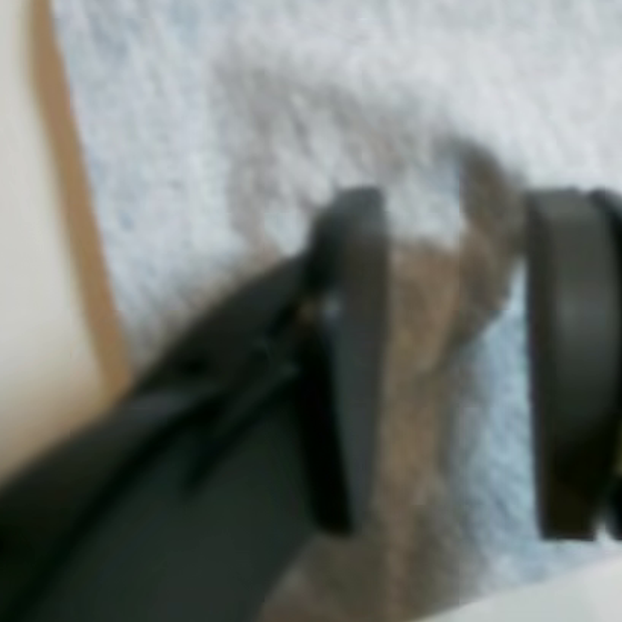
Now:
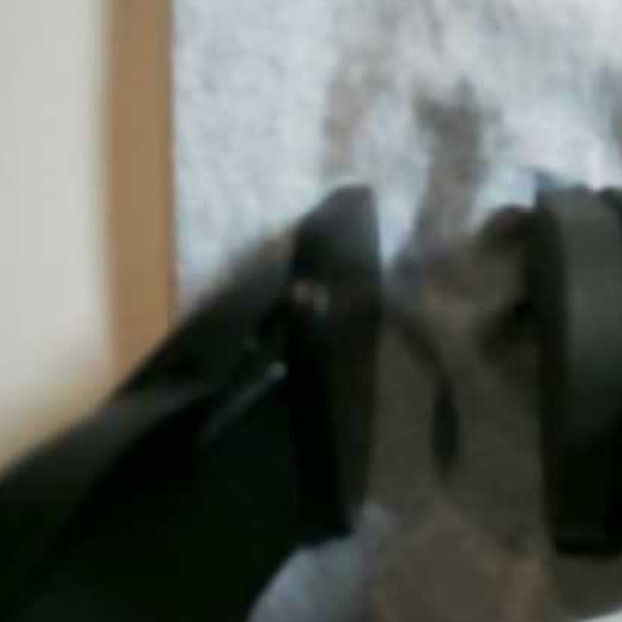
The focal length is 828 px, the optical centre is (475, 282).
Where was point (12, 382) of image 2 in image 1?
hidden
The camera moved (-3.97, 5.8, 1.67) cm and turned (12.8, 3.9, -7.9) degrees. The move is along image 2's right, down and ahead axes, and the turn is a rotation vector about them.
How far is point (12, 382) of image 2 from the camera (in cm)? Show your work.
Match in image 1: hidden, so can't triangulate
Depth by eye ≈ 13.1 cm
